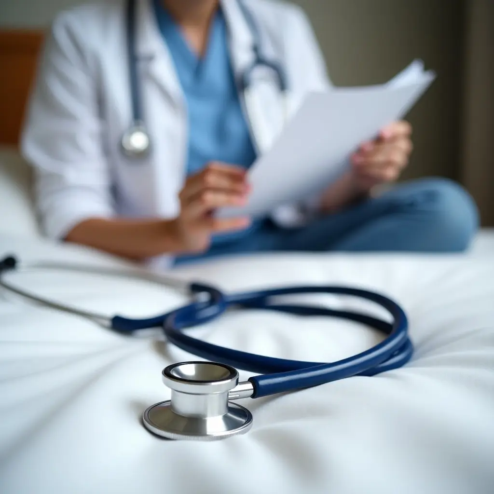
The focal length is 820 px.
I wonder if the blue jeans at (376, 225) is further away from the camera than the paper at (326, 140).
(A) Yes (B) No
A
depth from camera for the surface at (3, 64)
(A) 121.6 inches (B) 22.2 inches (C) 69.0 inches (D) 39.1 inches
C
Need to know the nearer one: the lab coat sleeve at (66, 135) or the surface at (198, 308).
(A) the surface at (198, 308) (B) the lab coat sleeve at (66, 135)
A
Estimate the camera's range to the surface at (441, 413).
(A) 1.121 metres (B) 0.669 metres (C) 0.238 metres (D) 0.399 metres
B
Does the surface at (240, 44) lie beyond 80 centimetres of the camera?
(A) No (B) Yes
B
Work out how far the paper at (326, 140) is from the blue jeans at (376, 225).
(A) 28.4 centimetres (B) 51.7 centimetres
A
